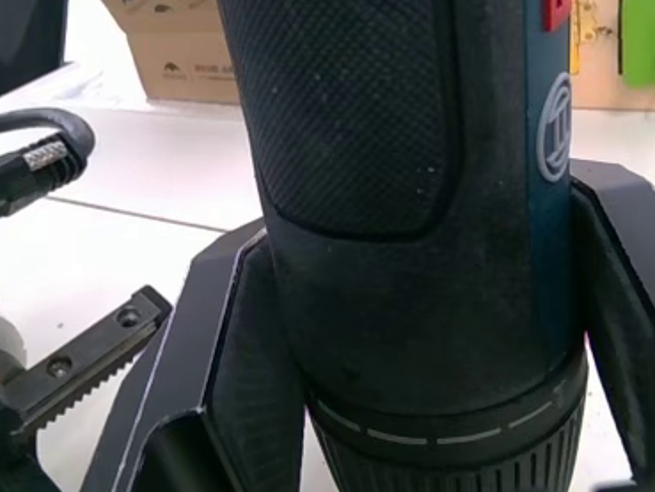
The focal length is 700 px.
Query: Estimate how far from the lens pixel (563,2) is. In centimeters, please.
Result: 6.3
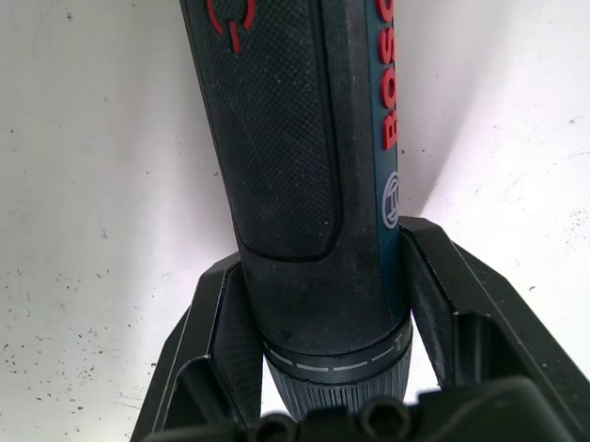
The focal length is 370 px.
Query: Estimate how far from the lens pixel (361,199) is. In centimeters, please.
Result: 6.5
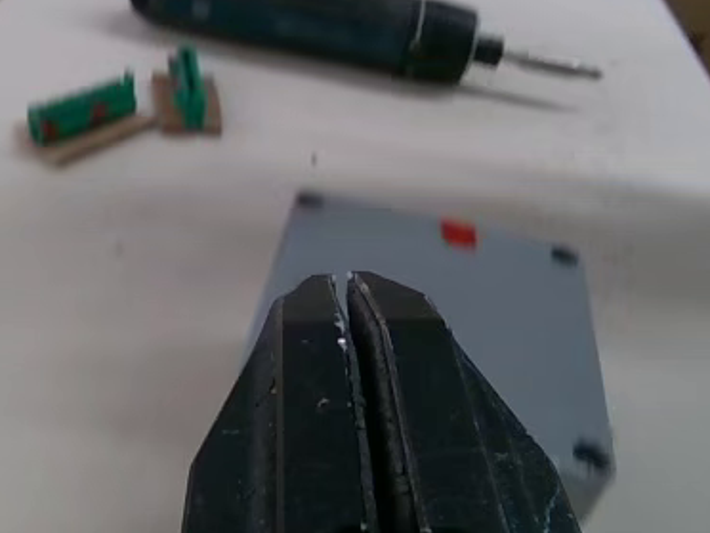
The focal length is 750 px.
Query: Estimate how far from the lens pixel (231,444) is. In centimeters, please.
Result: 6.6
